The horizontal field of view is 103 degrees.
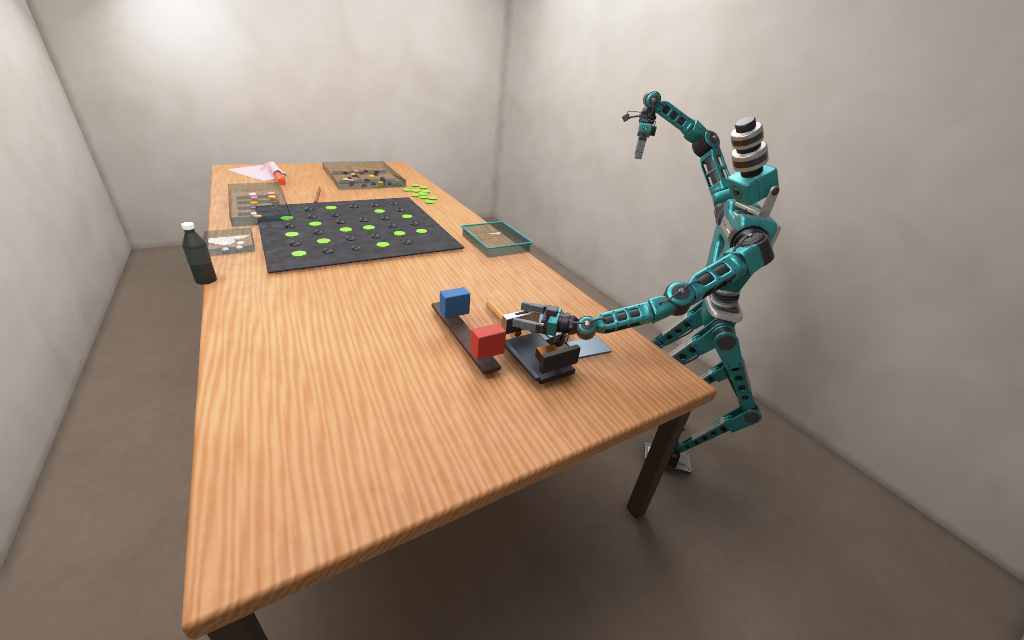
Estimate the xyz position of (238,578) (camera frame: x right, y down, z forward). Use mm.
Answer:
(-470, 445, 705)

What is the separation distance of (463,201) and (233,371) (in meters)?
3.583

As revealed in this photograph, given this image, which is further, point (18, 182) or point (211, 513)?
point (18, 182)

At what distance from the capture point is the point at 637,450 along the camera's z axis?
196.8 cm

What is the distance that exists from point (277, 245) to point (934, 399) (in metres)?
2.874

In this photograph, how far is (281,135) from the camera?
331.1 centimetres

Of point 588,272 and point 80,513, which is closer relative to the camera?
point 80,513

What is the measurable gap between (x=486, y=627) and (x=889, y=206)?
2.241 m

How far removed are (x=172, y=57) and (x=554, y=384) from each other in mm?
3505

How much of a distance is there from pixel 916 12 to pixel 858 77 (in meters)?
0.236

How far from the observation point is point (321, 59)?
3195mm

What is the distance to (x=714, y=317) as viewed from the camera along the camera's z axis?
156.8cm

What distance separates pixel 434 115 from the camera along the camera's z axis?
150.50 inches

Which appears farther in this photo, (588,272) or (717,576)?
(588,272)

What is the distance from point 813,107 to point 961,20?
482mm

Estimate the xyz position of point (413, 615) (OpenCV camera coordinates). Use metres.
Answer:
(-0.313, 0.940, 1.304)

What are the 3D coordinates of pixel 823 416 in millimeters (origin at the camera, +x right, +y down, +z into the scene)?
(1593, 494, 2097)

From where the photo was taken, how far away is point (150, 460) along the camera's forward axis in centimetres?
167.6

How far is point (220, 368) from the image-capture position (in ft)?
3.731

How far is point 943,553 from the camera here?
1665mm

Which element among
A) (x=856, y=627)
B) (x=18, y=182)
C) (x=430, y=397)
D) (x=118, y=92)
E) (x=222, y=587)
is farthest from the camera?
(x=118, y=92)

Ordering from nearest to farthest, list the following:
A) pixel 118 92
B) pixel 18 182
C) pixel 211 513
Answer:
pixel 211 513
pixel 18 182
pixel 118 92

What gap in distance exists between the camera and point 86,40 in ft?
8.406
